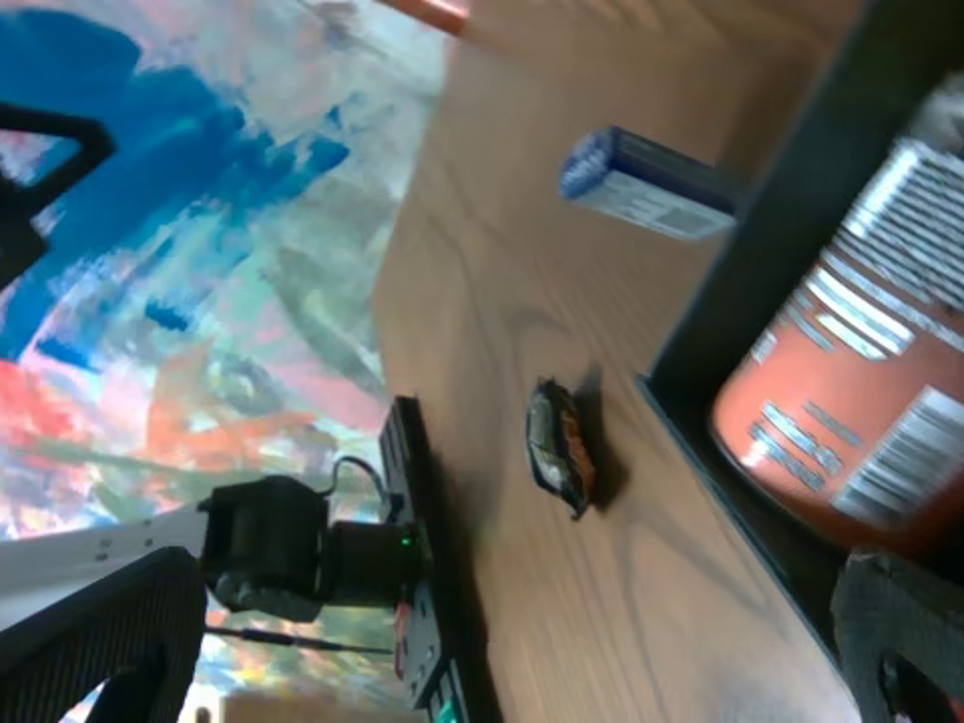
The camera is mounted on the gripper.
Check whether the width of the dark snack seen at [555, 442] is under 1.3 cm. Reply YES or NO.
NO
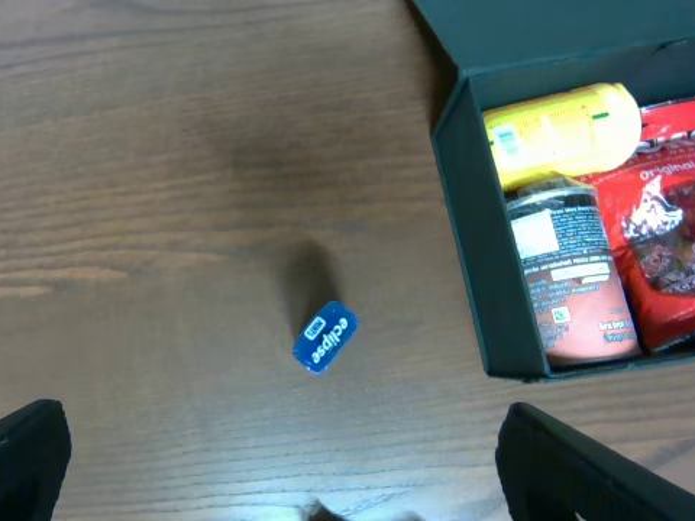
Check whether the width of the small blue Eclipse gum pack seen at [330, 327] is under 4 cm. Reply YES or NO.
YES
